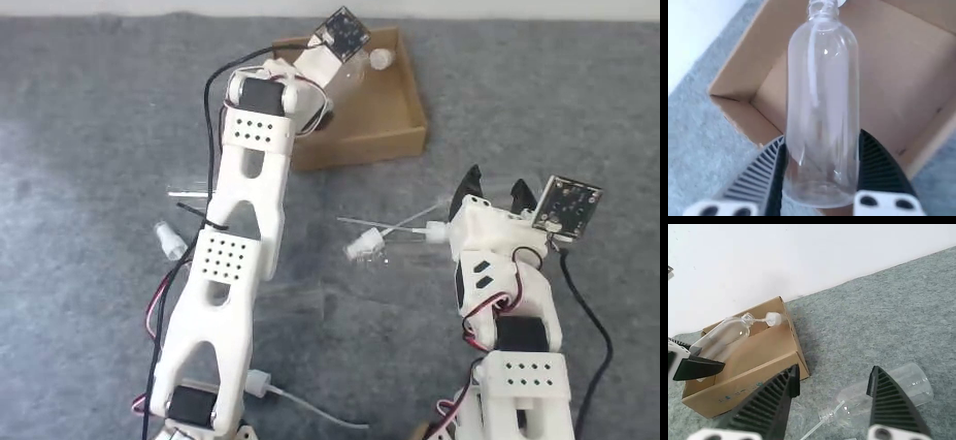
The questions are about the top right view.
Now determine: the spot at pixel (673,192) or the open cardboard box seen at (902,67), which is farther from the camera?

the spot at pixel (673,192)

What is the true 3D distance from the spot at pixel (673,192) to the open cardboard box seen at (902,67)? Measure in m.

0.330 m

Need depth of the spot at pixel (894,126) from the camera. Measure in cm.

17.6 cm

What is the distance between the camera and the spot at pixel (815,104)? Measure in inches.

4.6 in

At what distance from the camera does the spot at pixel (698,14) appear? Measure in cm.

27.2 cm

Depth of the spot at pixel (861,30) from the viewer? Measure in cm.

18.9 cm

